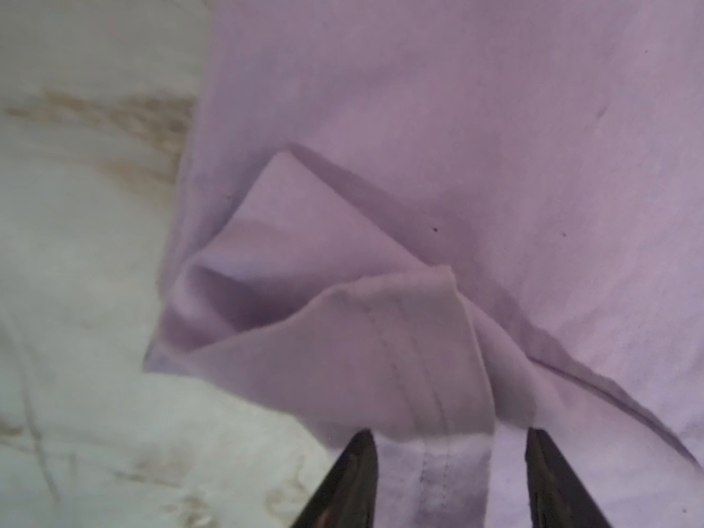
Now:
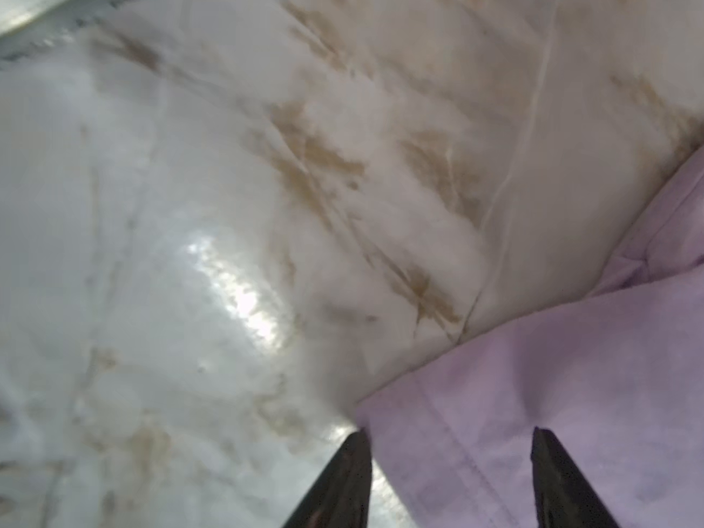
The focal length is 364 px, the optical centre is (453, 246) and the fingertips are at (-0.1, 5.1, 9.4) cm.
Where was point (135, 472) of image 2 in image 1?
out of view
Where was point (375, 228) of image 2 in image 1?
out of view
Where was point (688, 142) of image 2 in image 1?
[165, 127]
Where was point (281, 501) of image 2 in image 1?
out of view
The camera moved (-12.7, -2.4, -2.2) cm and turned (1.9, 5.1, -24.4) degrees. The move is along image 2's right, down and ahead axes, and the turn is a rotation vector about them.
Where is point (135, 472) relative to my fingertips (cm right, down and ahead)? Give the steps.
Match in image 1: out of view, so can't triangulate
Depth ≈ 9.3 cm
Right of the camera ≈ -8.2 cm
Down from the camera ≈ 5.4 cm
Offset = (right, down, depth) − fingertips = (-8.2, 5.4, 9.3) − (-0.1, 5.1, 9.4) = (-8.1, 0.3, -0.1) cm
Between the fingers? no
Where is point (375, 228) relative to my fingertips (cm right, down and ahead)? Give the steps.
Match in image 1: out of view, so can't triangulate
Depth ≈ 9.2 cm
Right of the camera = (x − centre x) × depth / focal length = (375 − 453) × 9.2 / 364 = -2.0 cm
Down from the camera = (y − centre y) × depth / focal length = (228 − 246) × 9.2 / 364 = -0.5 cm
Offset = (right, down, depth) − fingertips = (-2.0, -0.5, 9.2) − (-0.1, 5.1, 9.4) = (-1.9, -5.6, -0.2) cm
Between the fingers? no
